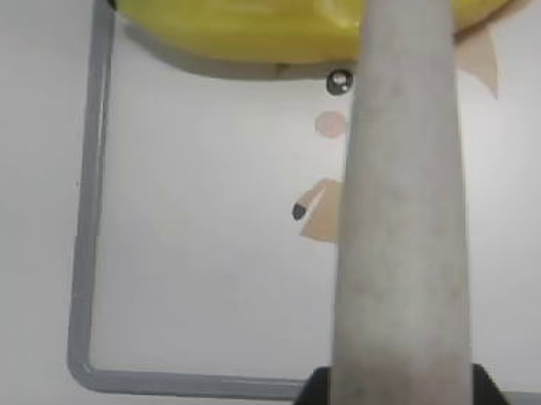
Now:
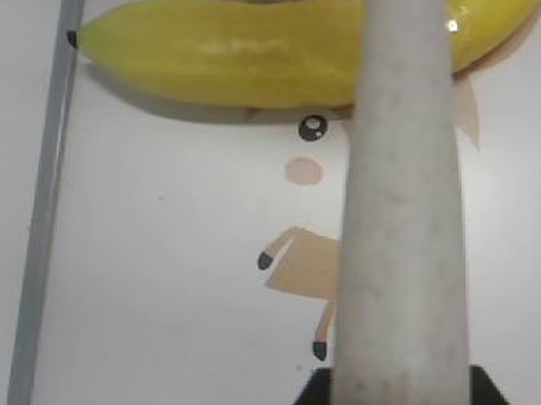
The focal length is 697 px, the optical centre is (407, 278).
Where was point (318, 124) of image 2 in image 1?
[344, 78]
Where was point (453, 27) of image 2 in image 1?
out of view
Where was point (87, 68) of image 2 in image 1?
[125, 29]
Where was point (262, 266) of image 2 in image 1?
[297, 216]
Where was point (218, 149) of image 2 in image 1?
[251, 105]
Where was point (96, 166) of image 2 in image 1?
[137, 125]
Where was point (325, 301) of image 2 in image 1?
hidden
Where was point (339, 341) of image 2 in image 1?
moved
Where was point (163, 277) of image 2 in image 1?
[204, 228]
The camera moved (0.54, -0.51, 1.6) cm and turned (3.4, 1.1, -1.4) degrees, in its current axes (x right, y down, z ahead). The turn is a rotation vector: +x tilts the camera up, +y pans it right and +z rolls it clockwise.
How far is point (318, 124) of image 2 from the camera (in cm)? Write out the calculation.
In image 1: (344, 78)
Lens distortion: small
Corrected for the turn = (344, 78) rotated by (-3.4, -1.1, 1.4) degrees = (336, 120)
Disparity in x = 336 − 318 = 18 px
Pixels from centre = 336 − 407 = -71 px
Depth = (focal length × move right − pixels from centre × move ahead) ÷ disparity = (697 × 0.54 − (-71) × 1.6) ÷ 18 = (376.38 − (-113.6)) ÷ 18 = 489.98 ÷ 18 = 27.2 cm
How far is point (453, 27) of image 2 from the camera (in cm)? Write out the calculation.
In image 1: out of view, so can't triangulate
Estimated depth ≈ 24.1 cm
